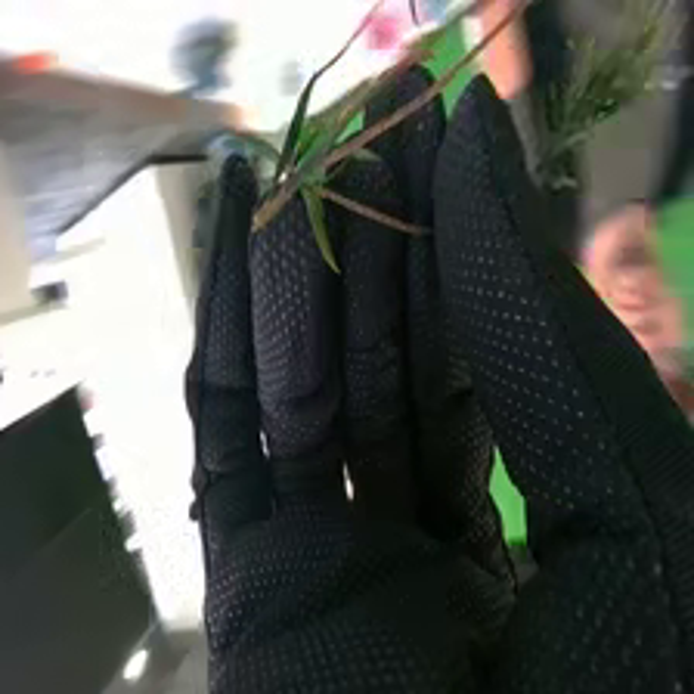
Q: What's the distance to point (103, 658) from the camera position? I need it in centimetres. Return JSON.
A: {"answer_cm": 76.9}
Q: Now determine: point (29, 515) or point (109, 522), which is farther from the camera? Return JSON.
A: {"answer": "point (109, 522)"}
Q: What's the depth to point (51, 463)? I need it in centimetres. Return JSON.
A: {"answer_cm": 73.6}
